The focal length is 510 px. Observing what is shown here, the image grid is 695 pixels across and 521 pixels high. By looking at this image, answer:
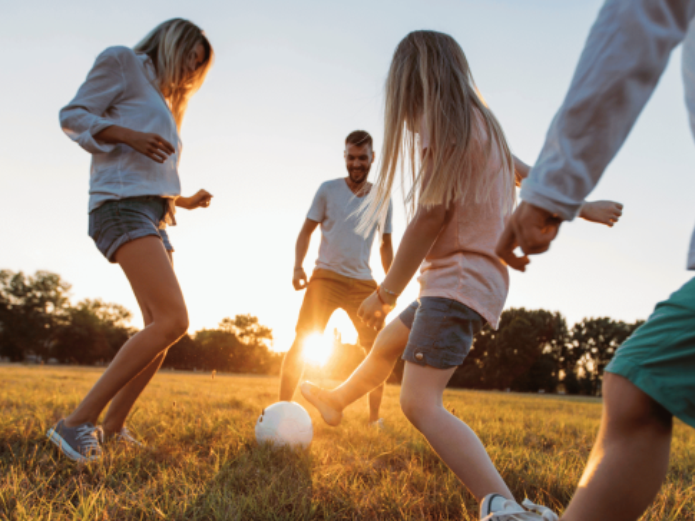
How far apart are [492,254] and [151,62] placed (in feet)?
8.17

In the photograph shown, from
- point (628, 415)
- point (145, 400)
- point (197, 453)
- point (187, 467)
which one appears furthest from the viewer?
point (145, 400)

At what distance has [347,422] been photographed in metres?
5.00

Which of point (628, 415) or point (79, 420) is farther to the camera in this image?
point (79, 420)

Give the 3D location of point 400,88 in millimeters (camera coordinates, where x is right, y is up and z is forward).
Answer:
(246, 796, 2350)

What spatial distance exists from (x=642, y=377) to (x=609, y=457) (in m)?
0.27

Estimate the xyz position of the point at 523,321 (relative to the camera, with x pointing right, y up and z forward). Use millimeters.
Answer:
(17777, -6147, 50961)

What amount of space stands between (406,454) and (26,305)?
2865 inches

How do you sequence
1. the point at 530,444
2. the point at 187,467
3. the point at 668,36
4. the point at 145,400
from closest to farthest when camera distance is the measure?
the point at 668,36 < the point at 187,467 < the point at 530,444 < the point at 145,400

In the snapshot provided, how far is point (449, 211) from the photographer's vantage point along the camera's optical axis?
218 cm

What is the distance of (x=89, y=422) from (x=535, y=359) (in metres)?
53.6

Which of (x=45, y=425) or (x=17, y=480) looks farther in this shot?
(x=45, y=425)

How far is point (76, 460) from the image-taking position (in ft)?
8.82

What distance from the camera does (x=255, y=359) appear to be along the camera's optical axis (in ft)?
191

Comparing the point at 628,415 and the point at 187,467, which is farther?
the point at 187,467

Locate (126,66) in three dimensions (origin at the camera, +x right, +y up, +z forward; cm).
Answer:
(-133, 117, 309)

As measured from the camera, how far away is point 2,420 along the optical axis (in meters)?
3.67

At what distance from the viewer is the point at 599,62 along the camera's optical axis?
103cm

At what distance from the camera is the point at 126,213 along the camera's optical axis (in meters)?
2.95

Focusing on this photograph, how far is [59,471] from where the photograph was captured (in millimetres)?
2566

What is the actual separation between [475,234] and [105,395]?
2.21 metres

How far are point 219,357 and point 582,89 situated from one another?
61.3 meters

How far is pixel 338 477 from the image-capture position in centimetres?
267
